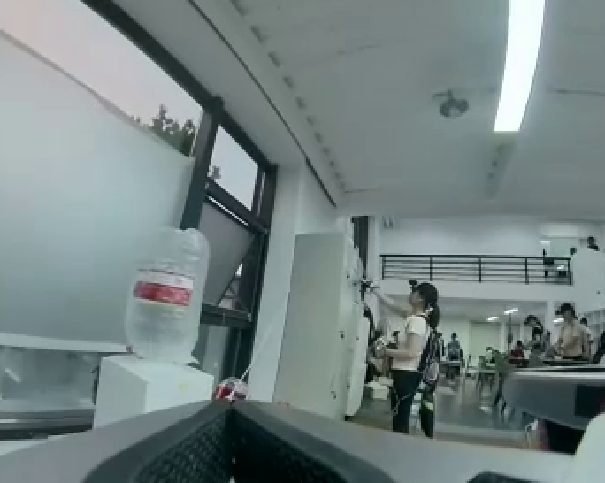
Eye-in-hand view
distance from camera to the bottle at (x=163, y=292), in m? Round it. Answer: 0.7 m
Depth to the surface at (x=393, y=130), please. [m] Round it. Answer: 2.5 m
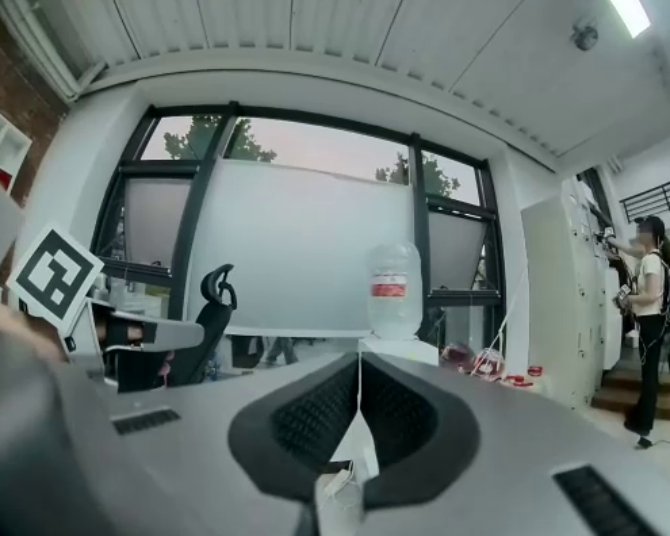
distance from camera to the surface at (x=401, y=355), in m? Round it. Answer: 0.8 m
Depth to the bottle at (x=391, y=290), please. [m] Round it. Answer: 0.9 m
